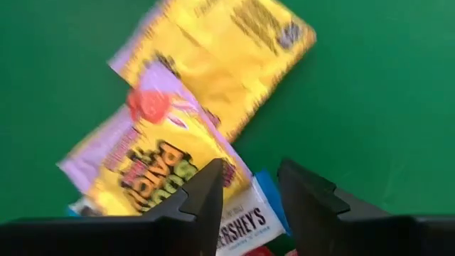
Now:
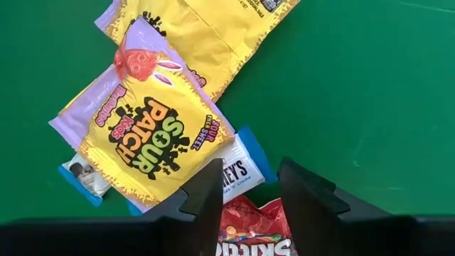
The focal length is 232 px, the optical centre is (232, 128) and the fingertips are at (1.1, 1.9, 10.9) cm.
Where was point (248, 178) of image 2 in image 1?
[267, 228]
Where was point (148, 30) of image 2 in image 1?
[162, 72]
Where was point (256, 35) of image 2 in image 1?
[271, 73]
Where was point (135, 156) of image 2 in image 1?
[146, 203]
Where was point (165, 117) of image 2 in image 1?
[178, 162]
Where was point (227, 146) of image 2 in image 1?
[243, 192]
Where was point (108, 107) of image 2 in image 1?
[120, 151]
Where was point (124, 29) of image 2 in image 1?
[137, 70]
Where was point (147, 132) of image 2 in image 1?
[159, 177]
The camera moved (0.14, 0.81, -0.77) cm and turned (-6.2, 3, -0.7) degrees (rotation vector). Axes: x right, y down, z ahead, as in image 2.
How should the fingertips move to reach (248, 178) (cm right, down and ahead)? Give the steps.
In image 1: (267, 228)
Lens distortion: small
Without the rotation = (267, 228) rotated by (6.2, -3, 0.7) degrees = (253, 199)
Disparity in y = 199 − 178 = 21 px
Pixels from centre = 199 − 128 = 71 px
Depth = (focal length × move down − pixels from centre × move ahead) / disparity = (232 × 0.81 − 71 × (-0.77)) / 21 = (187.92 − (-54.67)) / 21 = 242.59 / 21 = 11.6 cm
Right of the camera = (x − centre x) × depth / focal length = (248 − 232) × 11.6 / 232 = 0.8 cm
Down from the camera = (y − centre y) × depth / focal length = (178 − 128) × 11.6 / 232 = 2.5 cm
Offset = (right, down, depth) − fingertips = (0.8, 2.5, 11.6) − (1.1, 1.9, 10.9) = (-0.3, 0.6, 0.7) cm
Would closing now pinch that exact spot? yes
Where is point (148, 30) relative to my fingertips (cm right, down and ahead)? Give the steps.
In image 1: (162, 72)
Lens distortion: small
Without the rotation = (162, 72) rotated by (6.2, -3, 0.7) degrees = (147, 42)
Disparity in y = 42 − 30 = 12 px
Pixels from centre = 42 − 128 = -86 px
Depth = (focal length × move down − pixels from centre × move ahead) / disparity = (232 × 0.81 − (-86) × (-0.77)) / 12 = (187.92 − 66.22) / 12 = 121.7 / 12 = 10.1 cm
Right of the camera = (x − centre x) × depth / focal length = (148 − 232) × 10.1 / 232 = -3.7 cm
Down from the camera = (y − centre y) × depth / focal length = (30 − 128) × 10.1 / 232 = -4.3 cm
Offset = (right, down, depth) − fingertips = (-3.7, -4.3, 10.1) − (1.1, 1.9, 10.9) = (-4.8, -6.2, -0.8) cm
Would closing now pinch that exact spot? no
